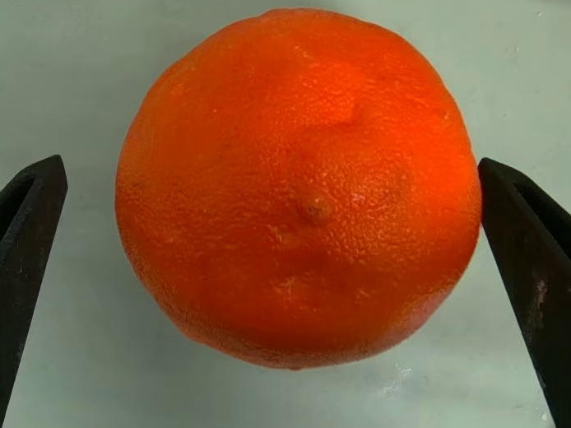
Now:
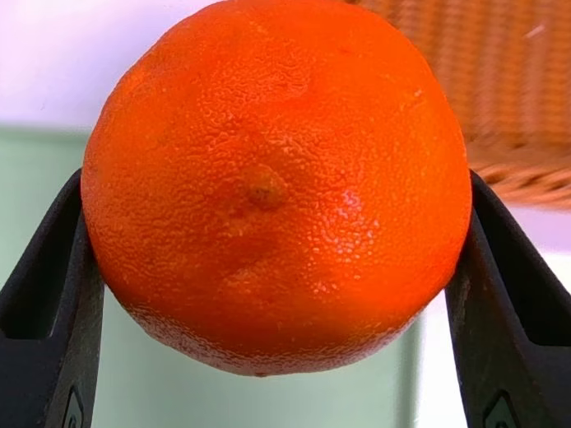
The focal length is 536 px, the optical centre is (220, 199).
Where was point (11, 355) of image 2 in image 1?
on the gripper
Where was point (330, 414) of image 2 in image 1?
[470, 325]
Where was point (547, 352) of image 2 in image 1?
on the gripper
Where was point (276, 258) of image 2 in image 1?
moved
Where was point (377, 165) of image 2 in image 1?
moved
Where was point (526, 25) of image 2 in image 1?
out of view
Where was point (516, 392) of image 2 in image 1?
on the gripper
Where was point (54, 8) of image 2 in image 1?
out of view
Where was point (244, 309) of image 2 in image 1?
on the gripper
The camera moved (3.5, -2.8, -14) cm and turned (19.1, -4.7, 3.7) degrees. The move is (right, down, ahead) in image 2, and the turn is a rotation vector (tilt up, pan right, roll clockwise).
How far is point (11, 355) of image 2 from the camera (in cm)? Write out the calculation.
In image 1: it moves with the camera, so can't triangulate
Estimated depth ≈ 7.5 cm
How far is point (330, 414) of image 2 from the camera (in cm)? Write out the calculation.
In image 1: (470, 325)
Lens distortion: small
Corrected for the turn = (470, 325) rotated by (-19.1, 4.7, -3.7) degrees = (585, 528)
Parallax in x = 585 - 330 = 255 px
Pixels from centre = 585 - 220 = 365 px
Depth = (focal length × move right - pixels from centre × move ahead) / parallax = (536 × 3.5 - 365 × (-14)) / 255 = (1876 - (-5110)) / 255 = 6986 / 255 = 27.4 cm
